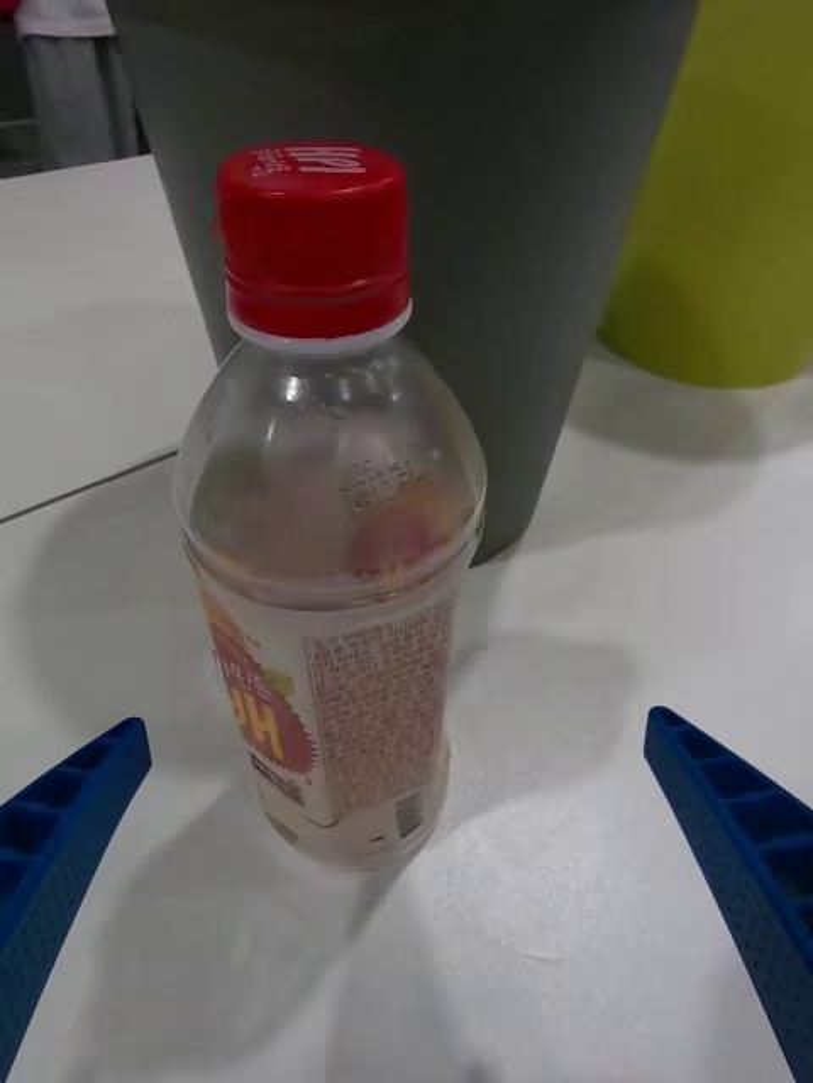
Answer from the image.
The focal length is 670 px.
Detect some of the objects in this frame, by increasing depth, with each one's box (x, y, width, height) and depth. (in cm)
1. plastic bottle: [174, 144, 312, 724]; 11.8 cm
2. dark gray bin: [110, 0, 586, 557]; 18.0 cm
3. yellow-green bin: [600, 0, 213, 388]; 40.2 cm

